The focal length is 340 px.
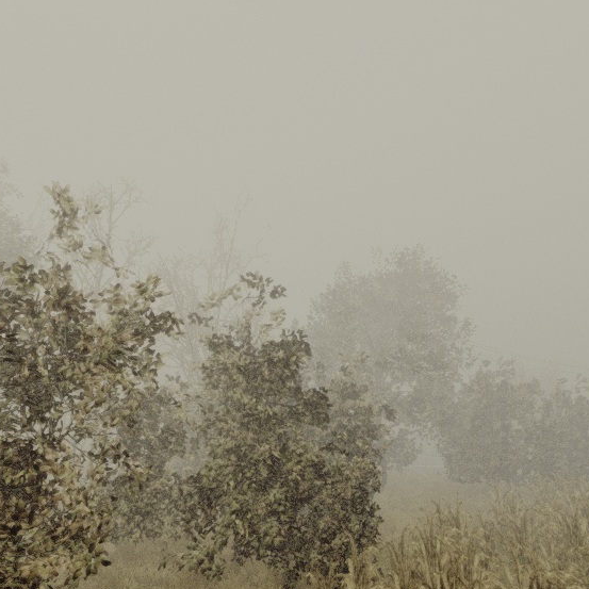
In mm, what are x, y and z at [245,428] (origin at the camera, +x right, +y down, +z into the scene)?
(-1110, 3090, 7618)

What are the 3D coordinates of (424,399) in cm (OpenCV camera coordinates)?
(679, 557, 1744)

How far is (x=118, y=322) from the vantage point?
490 centimetres

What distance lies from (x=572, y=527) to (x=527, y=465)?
40.3 ft

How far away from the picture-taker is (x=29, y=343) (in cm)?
436

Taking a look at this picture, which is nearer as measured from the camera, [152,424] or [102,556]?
[102,556]

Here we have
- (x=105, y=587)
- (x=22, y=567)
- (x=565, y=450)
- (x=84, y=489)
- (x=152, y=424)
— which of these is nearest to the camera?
(x=22, y=567)

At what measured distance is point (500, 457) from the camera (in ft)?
57.1

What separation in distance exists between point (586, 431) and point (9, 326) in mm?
25152

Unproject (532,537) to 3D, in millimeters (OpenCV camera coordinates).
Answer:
(6039, 6196, 8269)

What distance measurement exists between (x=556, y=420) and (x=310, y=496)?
720 inches

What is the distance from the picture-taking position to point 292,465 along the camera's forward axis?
20.6 ft

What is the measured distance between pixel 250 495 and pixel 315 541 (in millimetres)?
1516

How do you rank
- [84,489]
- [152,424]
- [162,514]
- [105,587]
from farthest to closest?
[152,424]
[162,514]
[105,587]
[84,489]

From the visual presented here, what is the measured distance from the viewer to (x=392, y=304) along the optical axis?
1945 cm

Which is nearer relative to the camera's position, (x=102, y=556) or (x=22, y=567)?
(x=22, y=567)

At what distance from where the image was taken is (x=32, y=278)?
145 inches

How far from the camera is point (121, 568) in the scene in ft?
21.7

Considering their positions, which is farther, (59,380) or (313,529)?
(313,529)

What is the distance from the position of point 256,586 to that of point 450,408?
17.8 m

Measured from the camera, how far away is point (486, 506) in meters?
13.8

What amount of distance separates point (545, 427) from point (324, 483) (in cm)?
1677

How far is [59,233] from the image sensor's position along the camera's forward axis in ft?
16.1
